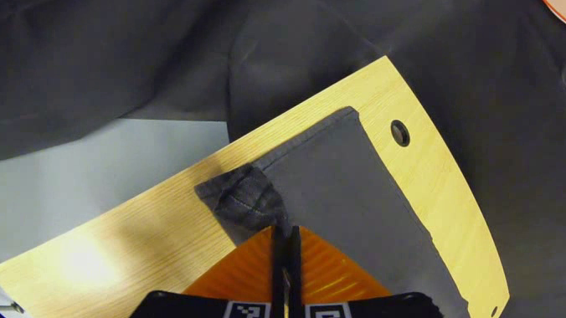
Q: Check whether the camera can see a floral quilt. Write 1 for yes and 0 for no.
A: 0
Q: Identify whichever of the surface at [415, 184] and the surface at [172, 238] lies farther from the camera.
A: the surface at [415, 184]
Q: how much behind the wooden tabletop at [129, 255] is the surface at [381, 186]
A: 190 mm
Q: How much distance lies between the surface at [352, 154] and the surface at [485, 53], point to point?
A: 404 mm
